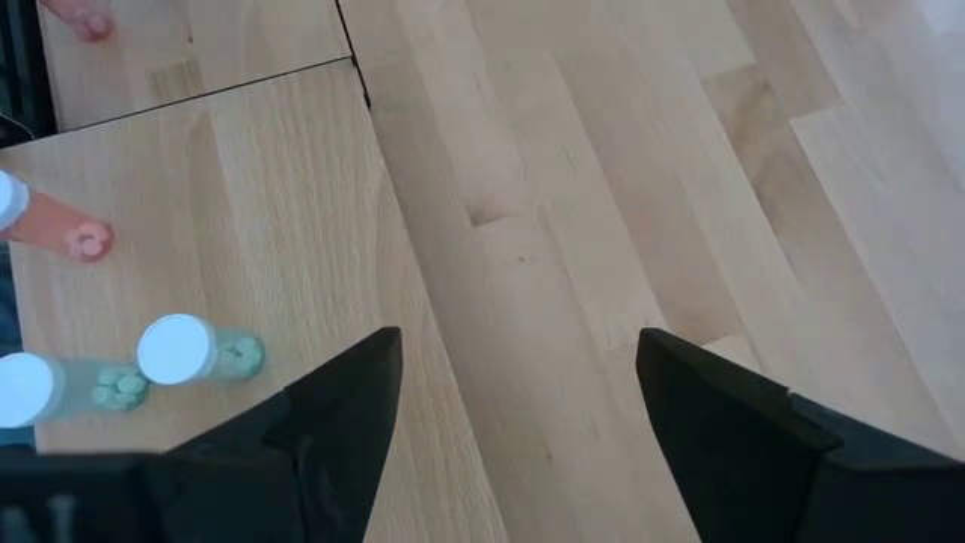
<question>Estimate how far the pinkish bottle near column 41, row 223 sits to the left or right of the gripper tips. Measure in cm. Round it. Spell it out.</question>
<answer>Twenty centimetres left</answer>
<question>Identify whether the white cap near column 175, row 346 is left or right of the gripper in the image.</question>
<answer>Left</answer>
